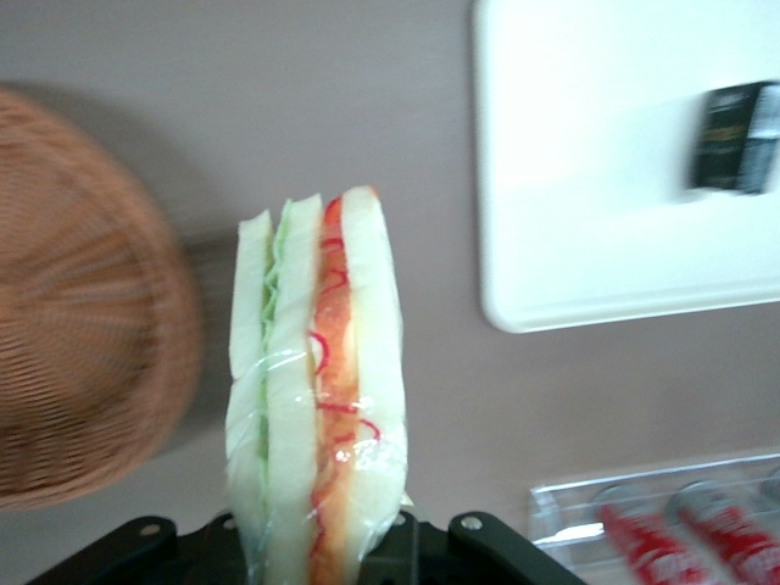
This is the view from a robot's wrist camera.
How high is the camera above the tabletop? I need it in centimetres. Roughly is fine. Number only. 36
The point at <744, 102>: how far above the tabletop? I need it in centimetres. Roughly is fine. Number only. 5
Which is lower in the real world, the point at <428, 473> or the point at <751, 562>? point at <428, 473>
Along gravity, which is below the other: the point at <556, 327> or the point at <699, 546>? point at <556, 327>
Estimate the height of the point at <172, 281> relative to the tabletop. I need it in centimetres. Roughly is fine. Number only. 5
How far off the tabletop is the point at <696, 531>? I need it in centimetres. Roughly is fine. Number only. 4
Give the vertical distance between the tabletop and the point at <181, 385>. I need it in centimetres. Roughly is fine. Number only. 5
